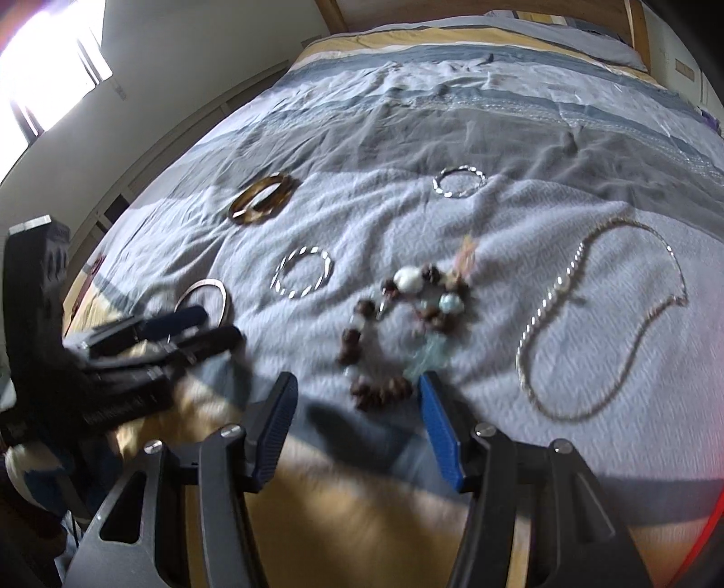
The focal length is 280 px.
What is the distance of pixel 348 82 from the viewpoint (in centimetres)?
48.3

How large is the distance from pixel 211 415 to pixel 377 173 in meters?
0.214

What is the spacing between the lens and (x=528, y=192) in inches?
6.12

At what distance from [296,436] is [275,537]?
0.054m

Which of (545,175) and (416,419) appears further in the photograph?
(545,175)

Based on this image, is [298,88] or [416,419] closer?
[416,419]

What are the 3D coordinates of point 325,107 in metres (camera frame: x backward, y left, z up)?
(-0.388, 0.056, 0.338)

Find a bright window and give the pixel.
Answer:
(40, 59)

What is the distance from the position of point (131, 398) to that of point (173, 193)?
0.473m

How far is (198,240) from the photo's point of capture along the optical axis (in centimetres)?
24.6

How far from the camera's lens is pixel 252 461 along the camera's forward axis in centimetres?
6.7

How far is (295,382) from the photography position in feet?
0.395

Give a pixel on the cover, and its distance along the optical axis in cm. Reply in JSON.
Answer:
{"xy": [362, 497], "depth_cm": 9.4}

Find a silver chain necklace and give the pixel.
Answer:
[538,316]

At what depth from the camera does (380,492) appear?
9.4 centimetres

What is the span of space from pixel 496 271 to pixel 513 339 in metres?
0.039

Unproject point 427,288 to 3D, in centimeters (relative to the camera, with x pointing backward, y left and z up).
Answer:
(-13.7, -3.5, 0.8)

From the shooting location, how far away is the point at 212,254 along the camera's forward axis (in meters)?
0.226

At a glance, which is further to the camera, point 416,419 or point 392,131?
point 392,131

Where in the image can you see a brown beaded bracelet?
(380, 391)

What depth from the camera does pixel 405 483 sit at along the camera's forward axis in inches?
3.68
